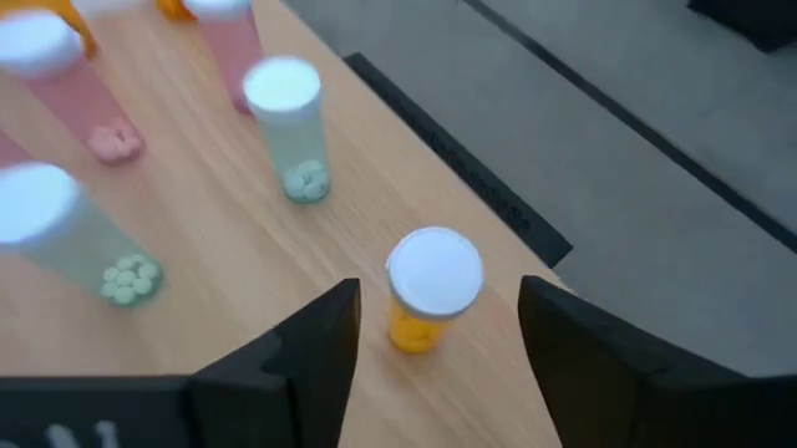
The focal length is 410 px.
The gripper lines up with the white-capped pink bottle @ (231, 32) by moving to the left.
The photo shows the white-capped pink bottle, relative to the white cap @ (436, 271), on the left.
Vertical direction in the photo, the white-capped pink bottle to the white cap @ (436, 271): down.
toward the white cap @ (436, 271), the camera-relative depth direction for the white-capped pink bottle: closer
